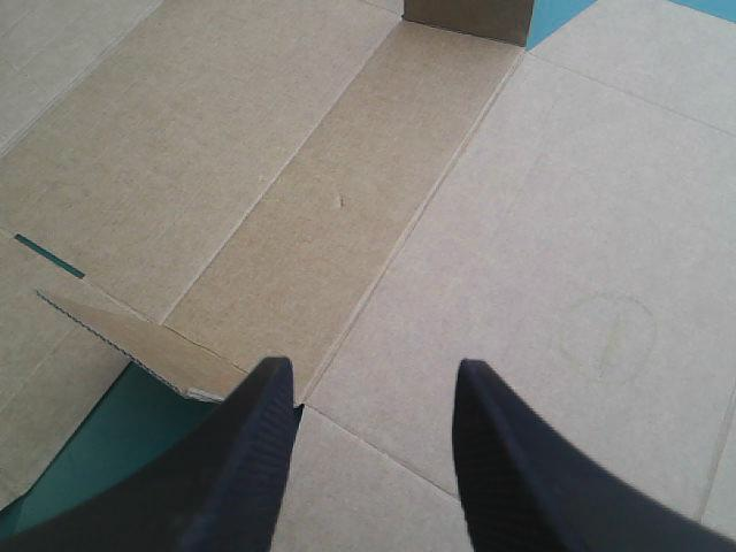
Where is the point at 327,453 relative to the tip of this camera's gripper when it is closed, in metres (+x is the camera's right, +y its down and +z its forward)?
(-0.021, 0.071, 0.165)

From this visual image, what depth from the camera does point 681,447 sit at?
10.87 inches

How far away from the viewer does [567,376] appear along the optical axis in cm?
29.6

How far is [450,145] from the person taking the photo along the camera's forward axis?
0.37m

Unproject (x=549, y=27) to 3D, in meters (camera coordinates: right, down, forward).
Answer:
(0.133, -0.163, 0.419)

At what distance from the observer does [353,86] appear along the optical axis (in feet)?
1.33

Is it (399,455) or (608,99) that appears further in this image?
(608,99)

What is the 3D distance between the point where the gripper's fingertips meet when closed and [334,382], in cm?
18.7

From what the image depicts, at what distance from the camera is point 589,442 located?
28.0 cm

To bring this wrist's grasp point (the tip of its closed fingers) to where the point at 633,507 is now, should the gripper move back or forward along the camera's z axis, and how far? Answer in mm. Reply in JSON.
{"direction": "back", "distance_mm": 53}

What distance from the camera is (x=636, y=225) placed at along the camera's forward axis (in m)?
0.34

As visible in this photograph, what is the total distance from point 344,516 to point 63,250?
0.24 m

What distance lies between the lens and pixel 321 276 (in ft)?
1.10

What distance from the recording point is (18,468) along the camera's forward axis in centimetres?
29.7

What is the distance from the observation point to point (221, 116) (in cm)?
40.3

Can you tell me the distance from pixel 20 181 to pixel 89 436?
19.1 centimetres

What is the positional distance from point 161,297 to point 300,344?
0.299ft

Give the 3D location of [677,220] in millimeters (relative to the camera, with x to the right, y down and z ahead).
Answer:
(182, -17, 335)

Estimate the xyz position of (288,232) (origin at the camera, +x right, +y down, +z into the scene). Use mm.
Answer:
(-49, -10, 352)

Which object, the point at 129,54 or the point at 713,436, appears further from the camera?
the point at 129,54

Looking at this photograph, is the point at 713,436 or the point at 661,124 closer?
the point at 713,436

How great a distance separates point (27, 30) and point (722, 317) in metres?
0.54

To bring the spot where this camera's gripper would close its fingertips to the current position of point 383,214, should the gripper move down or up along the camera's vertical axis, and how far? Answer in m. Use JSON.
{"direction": "up", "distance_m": 0.054}

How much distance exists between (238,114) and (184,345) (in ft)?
0.58

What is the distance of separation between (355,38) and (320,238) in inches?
6.84
